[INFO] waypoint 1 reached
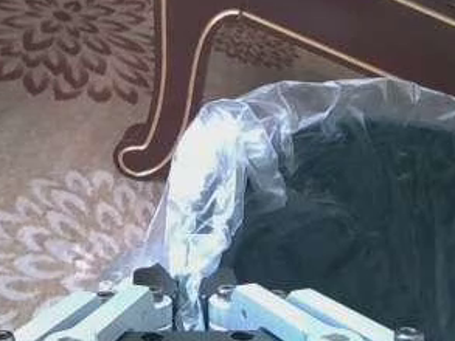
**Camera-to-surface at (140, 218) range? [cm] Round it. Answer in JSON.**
{"result_cm": 85}

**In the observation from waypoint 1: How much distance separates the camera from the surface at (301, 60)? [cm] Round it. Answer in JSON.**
{"result_cm": 144}

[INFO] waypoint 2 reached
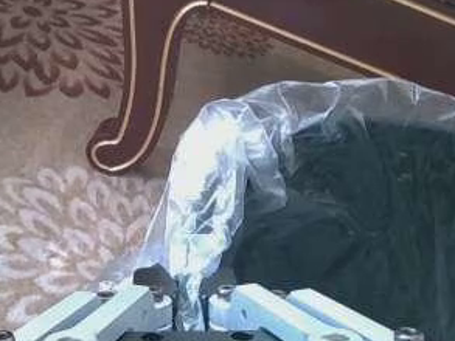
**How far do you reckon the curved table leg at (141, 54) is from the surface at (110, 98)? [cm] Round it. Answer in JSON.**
{"result_cm": 27}

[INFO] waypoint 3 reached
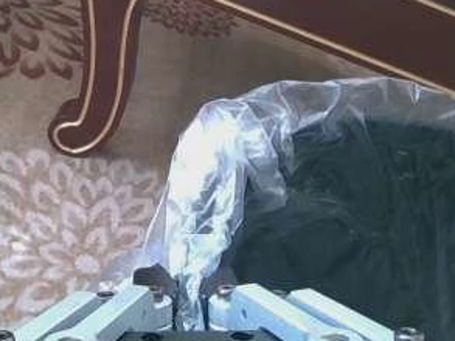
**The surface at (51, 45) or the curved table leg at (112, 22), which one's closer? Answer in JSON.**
{"result": "curved table leg at (112, 22)"}

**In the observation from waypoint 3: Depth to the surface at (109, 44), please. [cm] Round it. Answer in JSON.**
{"result_cm": 76}

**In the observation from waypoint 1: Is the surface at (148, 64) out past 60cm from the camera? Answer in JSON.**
{"result": true}

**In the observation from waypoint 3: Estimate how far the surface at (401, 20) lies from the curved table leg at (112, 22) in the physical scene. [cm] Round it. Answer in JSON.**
{"result_cm": 34}

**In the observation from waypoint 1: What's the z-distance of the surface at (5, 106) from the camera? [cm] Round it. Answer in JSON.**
{"result_cm": 91}

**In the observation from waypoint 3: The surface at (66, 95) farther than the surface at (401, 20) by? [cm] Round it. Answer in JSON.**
{"result_cm": 26}

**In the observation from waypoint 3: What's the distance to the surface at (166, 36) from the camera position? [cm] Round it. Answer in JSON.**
{"result_cm": 124}

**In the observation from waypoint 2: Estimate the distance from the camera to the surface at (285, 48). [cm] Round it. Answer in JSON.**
{"result_cm": 146}

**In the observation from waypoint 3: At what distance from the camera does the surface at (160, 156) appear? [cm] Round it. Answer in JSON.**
{"result_cm": 96}

